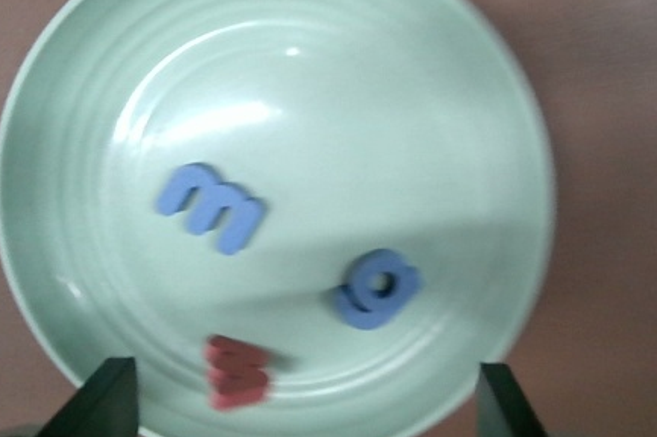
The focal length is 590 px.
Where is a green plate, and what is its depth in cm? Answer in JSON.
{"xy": [292, 56], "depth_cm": 22.2}
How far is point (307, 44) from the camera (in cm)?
22.1
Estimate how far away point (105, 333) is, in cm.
23.2
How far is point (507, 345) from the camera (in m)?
0.21
